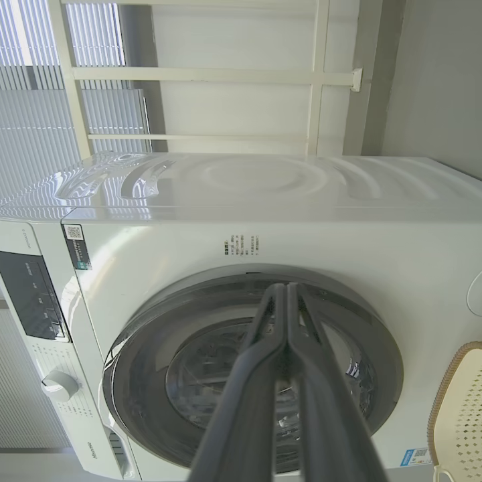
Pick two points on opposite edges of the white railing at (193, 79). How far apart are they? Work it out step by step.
Physical size ~ 74.8 cm
Endpoints: (63, 79), (360, 79)
Apparent size = 360 - 63 = 297 px
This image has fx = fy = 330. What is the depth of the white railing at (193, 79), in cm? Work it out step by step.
Distance from the camera = focal length * physical size / apparent size = 330 * 74.8 / 297 = 83.1 cm
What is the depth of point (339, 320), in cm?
42.3
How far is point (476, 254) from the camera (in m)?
0.432
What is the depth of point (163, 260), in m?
0.413
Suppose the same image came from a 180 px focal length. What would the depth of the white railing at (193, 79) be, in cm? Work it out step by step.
Distance from the camera = focal length * physical size / apparent size = 180 * 74.8 / 297 = 45.3 cm
